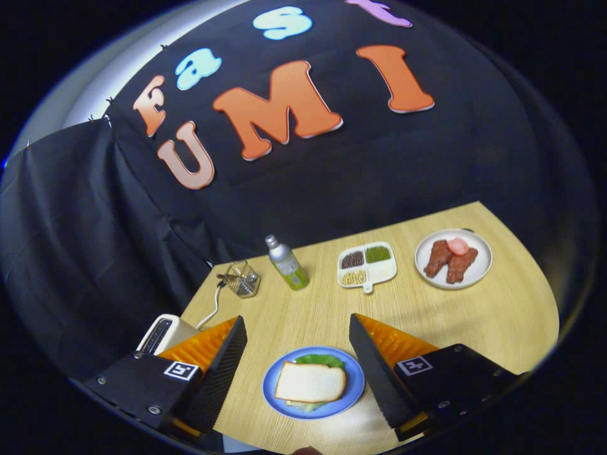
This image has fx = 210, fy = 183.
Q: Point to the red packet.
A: can't see any red packet
Q: What's the range from the camera to pixel (x=132, y=221), in mm?
A: 858
